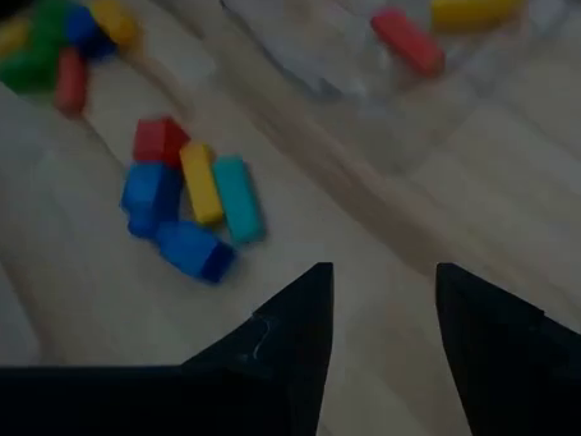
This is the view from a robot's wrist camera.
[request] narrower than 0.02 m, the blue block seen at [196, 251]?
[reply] No
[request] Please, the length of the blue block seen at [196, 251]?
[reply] 0.062 m
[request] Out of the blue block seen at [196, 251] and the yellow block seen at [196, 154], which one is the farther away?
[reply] The yellow block
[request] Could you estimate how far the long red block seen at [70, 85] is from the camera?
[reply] 0.423 m
